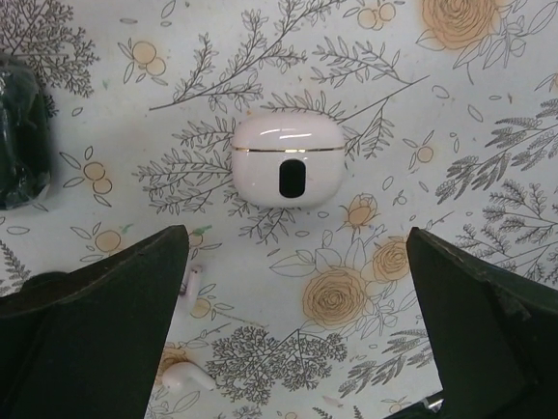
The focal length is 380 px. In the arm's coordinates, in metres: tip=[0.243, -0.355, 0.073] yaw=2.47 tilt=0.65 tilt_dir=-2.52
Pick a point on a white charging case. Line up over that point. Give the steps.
White charging case: at (288, 155)
Spot straight below the gripper: (284, 211)
Error right in the picture ≈ 0.001 m
Error up in the picture ≈ 0.028 m
Picture right, in the arm's axes = (cos(yaw), sin(yaw)) = (cos(2.47), sin(2.47)) = (-0.783, 0.622)
Picture up, in the arm's axes = (-sin(yaw), cos(yaw)) = (-0.622, -0.783)
Move = error right * picture right + error up * picture up = 0.001 * (-0.783, 0.622) + 0.028 * (-0.622, -0.783) = (-0.018, -0.021) m
Goal = tip + move = (0.243, -0.355) + (-0.018, -0.021) = (0.225, -0.376) m
Distance to move = sqrt((-0.018)^2 + (-0.021)^2) = 0.028 m
Lined up to begin with (within 0.02 m)? 0.028 >= 0.02, so no
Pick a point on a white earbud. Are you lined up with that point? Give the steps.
White earbud: at (179, 373)
Spot straight below the gripper: (284, 211)
Error right in the picture ≈ -0.058 m
Error up in the picture ≈ -0.099 m
Picture right, in the arm's axes = (cos(yaw), sin(yaw)) = (cos(2.47), sin(2.47)) = (-0.783, 0.622)
Picture up, in the arm's axes = (-sin(yaw), cos(yaw)) = (-0.622, -0.783)
Move = error right * picture right + error up * picture up = -0.058 * (-0.783, 0.622) + (-0.099) * (-0.622, -0.783) = (0.107, 0.041) m
Goal = tip + move = (0.243, -0.355) + (0.107, 0.041) = (0.350, -0.314) m
Distance to move = sqrt(0.107^2 + 0.041^2) = 0.115 m
Lined up (within 0.02 m)? 0.115 >= 0.02, so no
